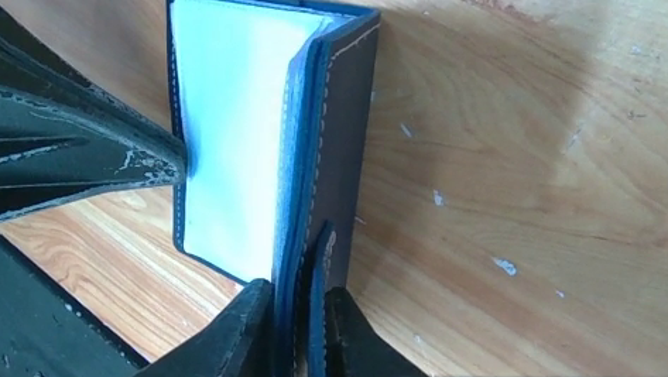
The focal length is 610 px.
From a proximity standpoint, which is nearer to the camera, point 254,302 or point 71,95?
point 254,302

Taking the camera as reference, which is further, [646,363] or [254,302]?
[646,363]

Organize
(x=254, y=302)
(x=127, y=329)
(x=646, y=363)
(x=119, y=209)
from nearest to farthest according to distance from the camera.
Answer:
(x=254, y=302) < (x=646, y=363) < (x=119, y=209) < (x=127, y=329)

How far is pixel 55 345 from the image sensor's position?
1.116ft

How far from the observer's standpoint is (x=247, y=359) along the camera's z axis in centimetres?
10.1

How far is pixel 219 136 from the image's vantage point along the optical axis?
0.210m

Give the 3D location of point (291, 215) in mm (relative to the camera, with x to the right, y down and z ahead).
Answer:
(-9, 6, 125)

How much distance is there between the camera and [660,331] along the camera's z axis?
146 mm

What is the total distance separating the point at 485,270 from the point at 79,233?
0.682ft

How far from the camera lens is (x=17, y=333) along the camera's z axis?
361 millimetres

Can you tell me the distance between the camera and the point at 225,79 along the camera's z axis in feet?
0.662

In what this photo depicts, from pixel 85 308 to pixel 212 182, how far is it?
144 millimetres

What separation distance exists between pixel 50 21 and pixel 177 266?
0.120m

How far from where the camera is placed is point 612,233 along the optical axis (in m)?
0.148

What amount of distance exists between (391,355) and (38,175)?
164 mm

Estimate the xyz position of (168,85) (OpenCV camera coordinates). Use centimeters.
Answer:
(-6.2, -3.9, 22.9)

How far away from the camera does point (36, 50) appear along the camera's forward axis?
195mm

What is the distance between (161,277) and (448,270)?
0.139 meters

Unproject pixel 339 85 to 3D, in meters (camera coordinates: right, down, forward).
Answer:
(0.001, -0.024, 0.143)

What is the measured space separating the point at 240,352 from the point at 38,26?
230mm

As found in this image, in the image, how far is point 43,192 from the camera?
0.696 feet

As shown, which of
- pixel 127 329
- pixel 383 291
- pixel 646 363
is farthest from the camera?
pixel 127 329

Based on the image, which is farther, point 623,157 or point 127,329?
point 127,329
